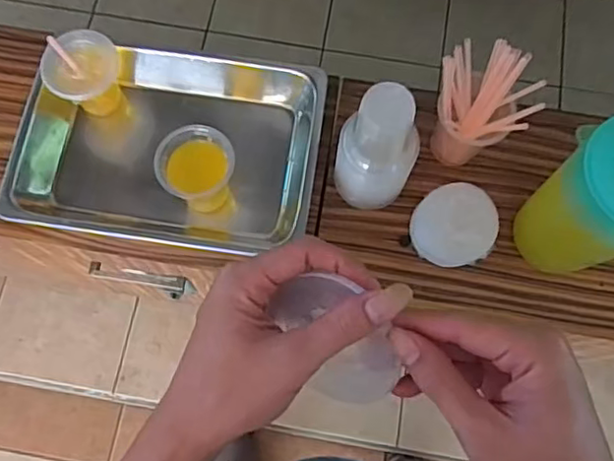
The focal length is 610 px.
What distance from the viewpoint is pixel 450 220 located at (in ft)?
2.37

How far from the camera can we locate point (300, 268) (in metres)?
0.34

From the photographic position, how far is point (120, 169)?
885 millimetres

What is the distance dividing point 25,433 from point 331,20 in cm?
121.6

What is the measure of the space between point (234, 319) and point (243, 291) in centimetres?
1.5

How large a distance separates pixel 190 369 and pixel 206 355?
0.047ft

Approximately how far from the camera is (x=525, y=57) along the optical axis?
66.4 cm

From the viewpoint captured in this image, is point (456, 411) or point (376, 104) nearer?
point (456, 411)

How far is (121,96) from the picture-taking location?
81.9 cm

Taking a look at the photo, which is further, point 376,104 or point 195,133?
point 195,133

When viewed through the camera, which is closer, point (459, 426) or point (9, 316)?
point (459, 426)

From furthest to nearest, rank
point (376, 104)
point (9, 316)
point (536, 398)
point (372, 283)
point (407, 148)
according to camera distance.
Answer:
1. point (9, 316)
2. point (407, 148)
3. point (376, 104)
4. point (372, 283)
5. point (536, 398)

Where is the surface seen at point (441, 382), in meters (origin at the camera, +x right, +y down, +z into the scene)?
(0.069, 0.078, 0.320)

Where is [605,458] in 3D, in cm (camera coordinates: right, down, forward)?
(14.8, 11.2, 30.9)

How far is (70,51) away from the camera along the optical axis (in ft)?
2.37

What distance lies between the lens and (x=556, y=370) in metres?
0.31

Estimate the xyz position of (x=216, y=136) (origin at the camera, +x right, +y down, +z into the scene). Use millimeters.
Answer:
(-105, -110, 708)

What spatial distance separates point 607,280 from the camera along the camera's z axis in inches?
30.17

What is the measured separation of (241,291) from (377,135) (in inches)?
13.97

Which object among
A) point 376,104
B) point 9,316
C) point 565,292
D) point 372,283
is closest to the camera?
point 372,283

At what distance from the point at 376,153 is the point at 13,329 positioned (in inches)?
39.32

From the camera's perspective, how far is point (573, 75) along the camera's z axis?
1.49 meters

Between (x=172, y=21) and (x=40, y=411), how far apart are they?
3.198 feet
